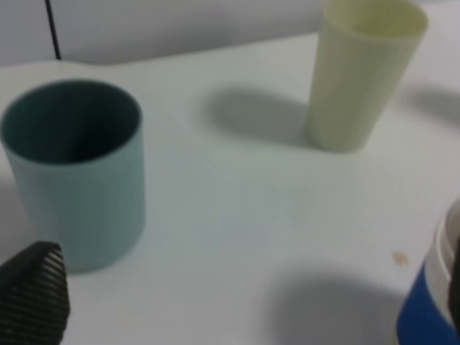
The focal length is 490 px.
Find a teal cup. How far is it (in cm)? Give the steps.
Pixel: (72, 128)
Endpoints: (56, 83), (118, 258)
Apparent size = √((118 - 56)² + (258 - 83)²) = 186 px
Physical size ≈ 11.7 cm
Depth = focal length · physical size / apparent size = 490 · 11.7 / 186 = 30.8 cm
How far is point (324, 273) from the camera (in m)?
0.32
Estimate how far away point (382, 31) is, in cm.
40.4
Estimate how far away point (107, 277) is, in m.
0.30
